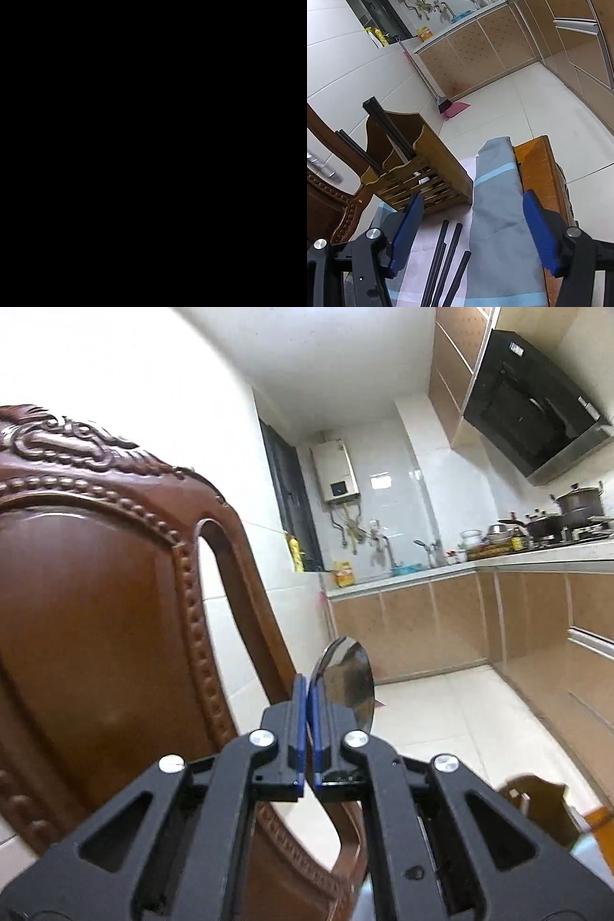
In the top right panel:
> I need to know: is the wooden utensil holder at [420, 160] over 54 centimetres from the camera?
no
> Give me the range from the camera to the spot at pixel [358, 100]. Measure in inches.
42 inches
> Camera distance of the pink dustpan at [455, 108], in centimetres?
202 centimetres
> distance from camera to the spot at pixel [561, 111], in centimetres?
106 centimetres
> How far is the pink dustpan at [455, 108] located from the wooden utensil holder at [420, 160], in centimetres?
182 centimetres
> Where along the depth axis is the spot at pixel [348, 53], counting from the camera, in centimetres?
107 centimetres
